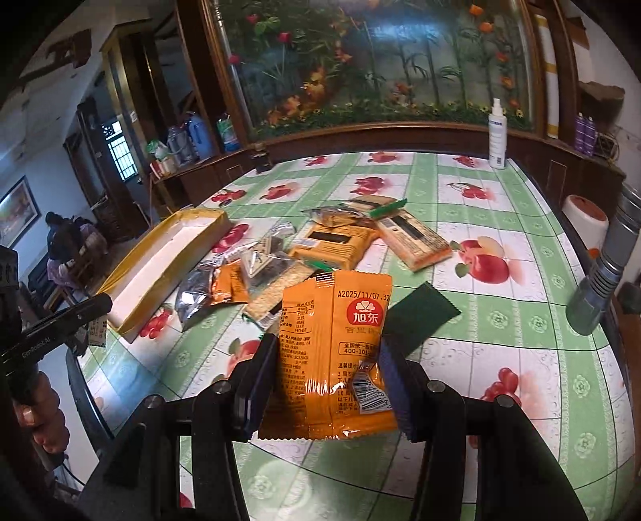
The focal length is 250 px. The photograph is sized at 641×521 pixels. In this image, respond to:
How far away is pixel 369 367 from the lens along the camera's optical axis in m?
0.108

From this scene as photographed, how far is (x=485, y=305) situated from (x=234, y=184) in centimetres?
69.8

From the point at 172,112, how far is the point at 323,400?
8.606ft

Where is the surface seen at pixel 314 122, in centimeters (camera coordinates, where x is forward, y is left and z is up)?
(122.3, 7.1, 88.3)

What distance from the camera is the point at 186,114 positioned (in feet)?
4.815

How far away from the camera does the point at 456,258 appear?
0.859 ft

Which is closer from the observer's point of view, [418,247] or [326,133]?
[418,247]

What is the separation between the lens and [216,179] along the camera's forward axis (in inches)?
57.87

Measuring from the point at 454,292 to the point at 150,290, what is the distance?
39.6 centimetres

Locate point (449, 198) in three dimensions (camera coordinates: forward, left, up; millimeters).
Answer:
(368, -207, 132)

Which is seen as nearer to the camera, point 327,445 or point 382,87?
point 327,445

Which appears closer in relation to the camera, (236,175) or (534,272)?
(534,272)

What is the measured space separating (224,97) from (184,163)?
1.988 ft

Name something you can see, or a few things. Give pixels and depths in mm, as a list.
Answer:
- glossy orange snack packet (335, 352): 108 mm

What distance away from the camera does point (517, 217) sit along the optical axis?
29.7 cm

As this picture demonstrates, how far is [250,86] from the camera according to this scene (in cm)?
116.5

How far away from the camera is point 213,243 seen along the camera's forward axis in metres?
0.404

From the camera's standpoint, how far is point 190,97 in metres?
1.419
